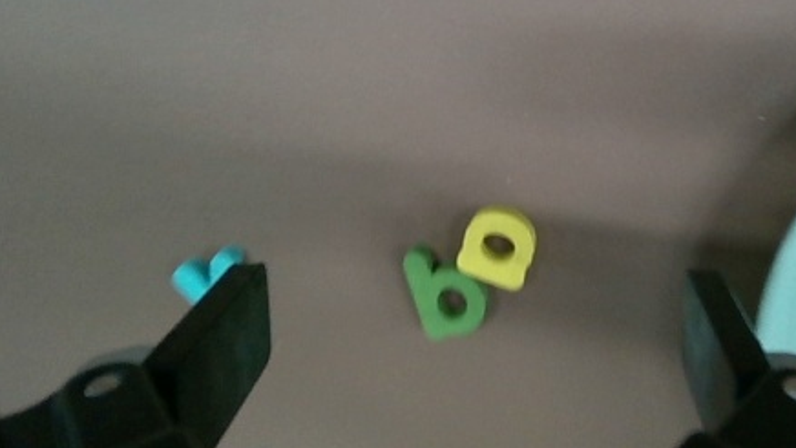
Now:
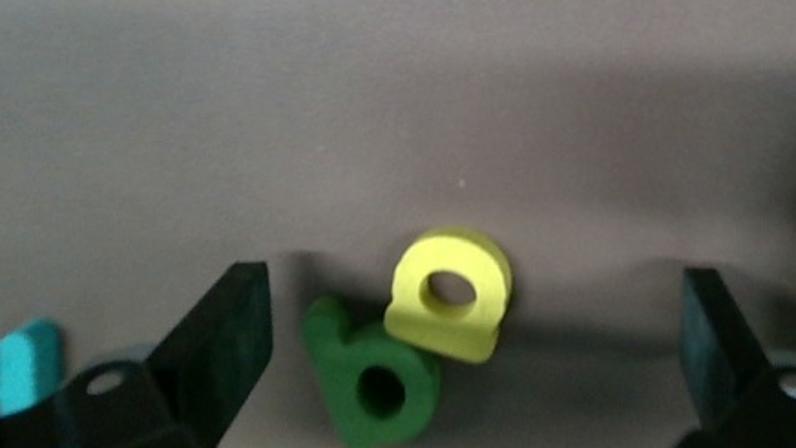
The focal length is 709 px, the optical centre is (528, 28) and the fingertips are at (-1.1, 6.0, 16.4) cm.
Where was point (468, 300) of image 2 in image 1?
[509, 250]
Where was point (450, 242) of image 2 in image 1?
[498, 217]
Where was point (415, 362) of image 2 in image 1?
[474, 286]
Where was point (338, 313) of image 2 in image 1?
[427, 254]
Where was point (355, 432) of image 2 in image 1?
[435, 327]
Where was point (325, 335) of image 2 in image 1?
[419, 266]
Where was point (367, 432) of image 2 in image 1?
[443, 327]
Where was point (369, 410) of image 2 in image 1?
[445, 314]
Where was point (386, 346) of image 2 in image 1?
[456, 276]
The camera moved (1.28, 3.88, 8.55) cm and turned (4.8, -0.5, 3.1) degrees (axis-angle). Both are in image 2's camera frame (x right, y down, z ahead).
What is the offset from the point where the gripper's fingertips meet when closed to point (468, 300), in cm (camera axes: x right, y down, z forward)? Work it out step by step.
Same point in image 1: (509, 250)
Lens distortion: small
Corrected for the turn = (509, 250) rotated by (-4.8, 0.5, -3.1) degrees = (529, 318)
Shift in x = 529 - 468 = 61 px
Pixels from centre = 529 - 528 = 1 px
Depth = (focal length * move right - pixels from centre * move ahead) / shift = (709 * 1.28 - 1 * 8.55) / 61 = (907.52 - 8.55) / 61 = 898.97 / 61 = 14.7 cm
Right of the camera = (x - centre x) * depth / focal length = (468 - 528) * 14.7 / 709 = -1.2 cm
Down from the camera = (y - centre y) * depth / focal length = (300 - 28) * 14.7 / 709 = 5.6 cm
Offset = (right, down, depth) - fingertips = (-1.2, 5.6, 14.7) - (-1.1, 6.0, 16.4) = (-0.1, -0.4, -1.7) cm
Between the fingers? yes
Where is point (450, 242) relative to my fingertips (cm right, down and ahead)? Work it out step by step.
Same point in image 1: (498, 217)
Lens distortion: small
Corrected for the turn = (498, 217) rotated by (-4.8, 0.5, -3.1) degrees = (516, 283)
Shift in x = 516 - 450 = 66 px
Pixels from centre = 516 - 528 = -12 px
Depth = (focal length * move right - pixels from centre * move ahead) / shift = (709 * 1.28 - (-12) * 8.55) / 66 = (907.52 - (-102.6)) / 66 = 1010.12 / 66 = 15.3 cm
Right of the camera = (x - centre x) * depth / focal length = (450 - 528) * 15.3 / 709 = -1.7 cm
Down from the camera = (y - centre y) * depth / focal length = (242 - 28) * 15.3 / 709 = 4.6 cm
Offset = (right, down, depth) - fingertips = (-1.7, 4.6, 15.3) - (-1.1, 6.0, 16.4) = (-0.6, -1.4, -1.1) cm
Between the fingers? maybe
